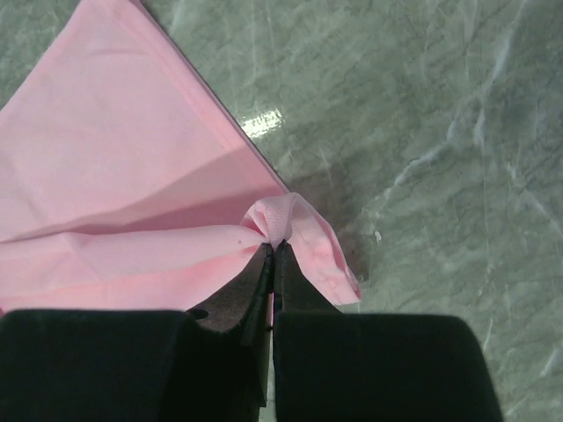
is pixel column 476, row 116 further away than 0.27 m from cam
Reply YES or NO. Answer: NO.
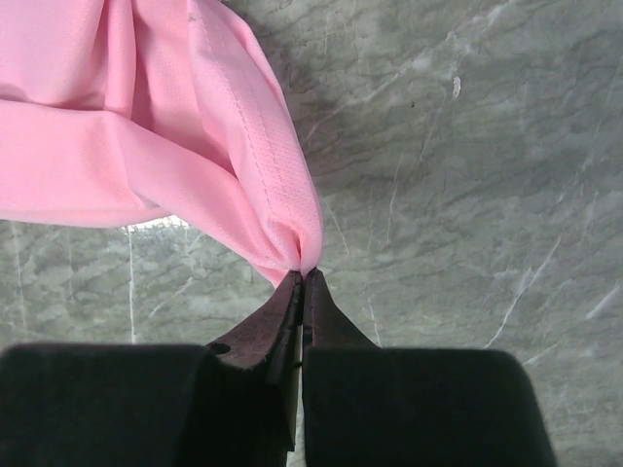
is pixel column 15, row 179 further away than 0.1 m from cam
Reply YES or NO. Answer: YES.
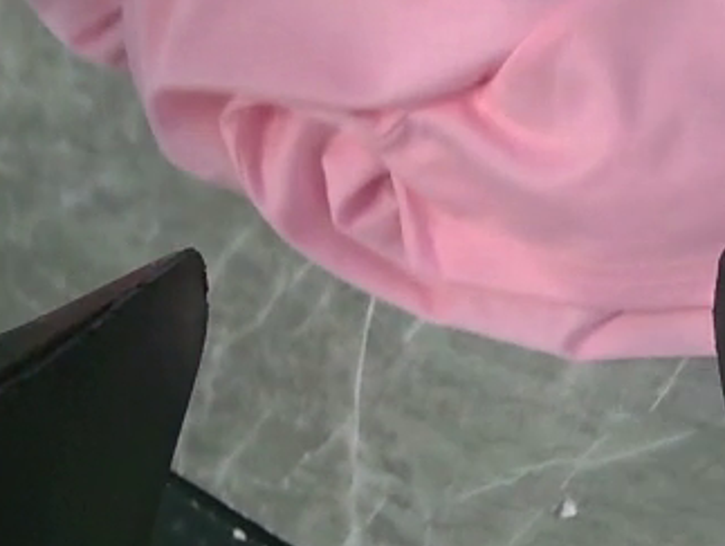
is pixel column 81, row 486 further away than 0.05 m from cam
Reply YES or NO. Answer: YES.
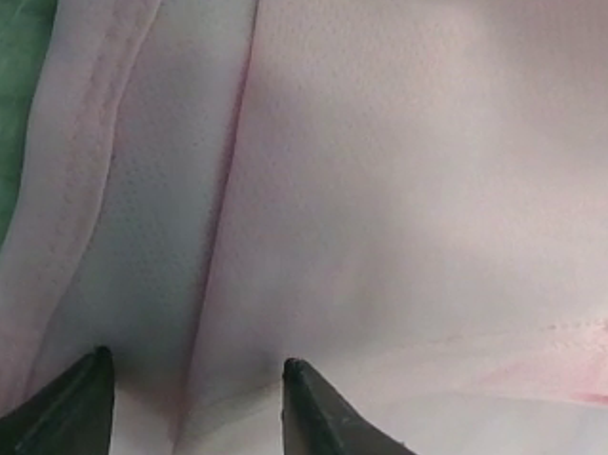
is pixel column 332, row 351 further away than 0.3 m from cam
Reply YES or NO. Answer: NO.
